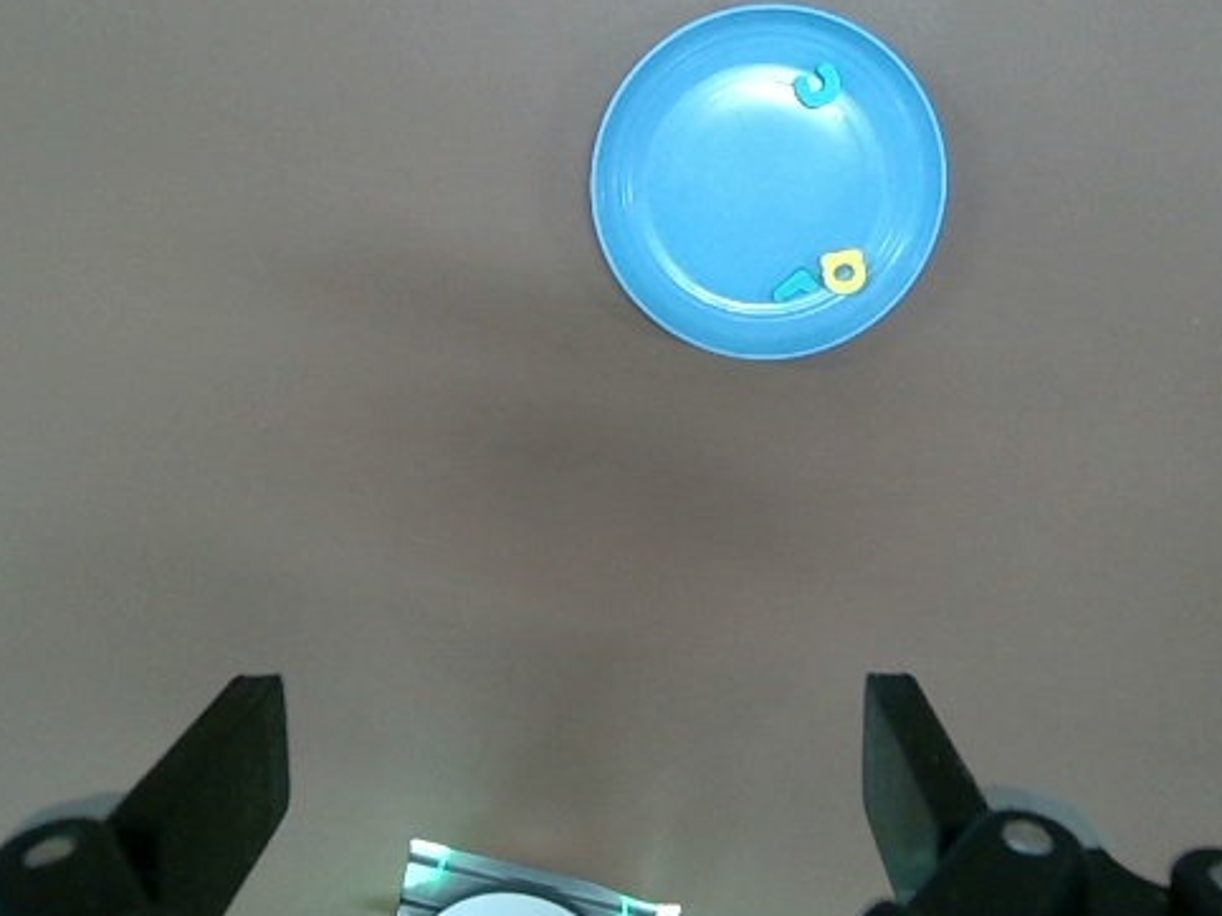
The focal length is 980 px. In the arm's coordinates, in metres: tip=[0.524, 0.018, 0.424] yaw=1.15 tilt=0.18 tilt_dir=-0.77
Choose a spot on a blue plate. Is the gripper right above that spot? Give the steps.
Blue plate: at (712, 188)
Going straight down, the gripper lands at: (668, 243)
Gap right in the picture ≈ 0.026 m
Gap up in the picture ≈ 0.031 m
Picture right, in the arm's axes = (cos(yaw), sin(yaw)) = (cos(1.15), sin(1.15)) = (0.408, 0.913)
Picture up, in the arm's axes = (-sin(yaw), cos(yaw)) = (-0.913, 0.408)
Move = gap right · picture right + gap up · picture up = 0.026 · (0.408, 0.913) + 0.031 · (-0.913, 0.408) = (-0.018, 0.036) m
Target = tip + move = (0.524, 0.018) + (-0.018, 0.036) = (0.506, 0.054) m
Distance to move = √((-0.018)² + 0.036²) = 0.040 m
Lined up (within 0.02 m)? 0.040 ≥ 0.02, so no
